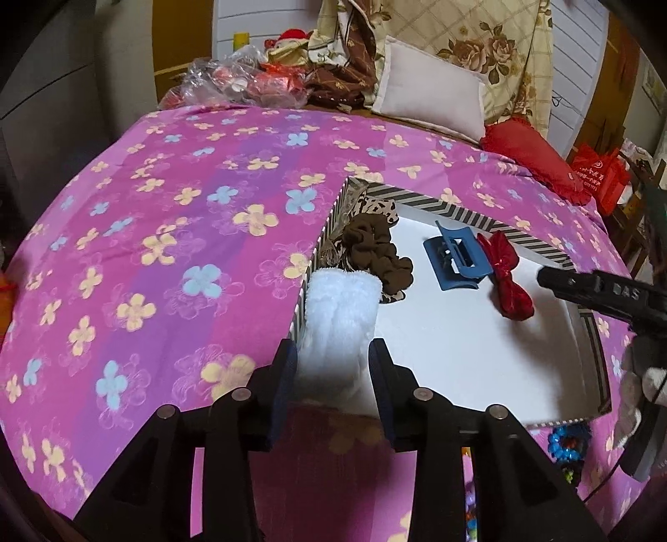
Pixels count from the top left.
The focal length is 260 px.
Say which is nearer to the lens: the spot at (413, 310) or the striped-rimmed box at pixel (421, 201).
the spot at (413, 310)
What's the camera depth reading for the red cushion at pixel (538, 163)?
approx. 51.6 cm
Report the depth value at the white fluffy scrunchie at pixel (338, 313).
approx. 15.3 cm
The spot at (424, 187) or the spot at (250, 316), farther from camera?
the spot at (424, 187)
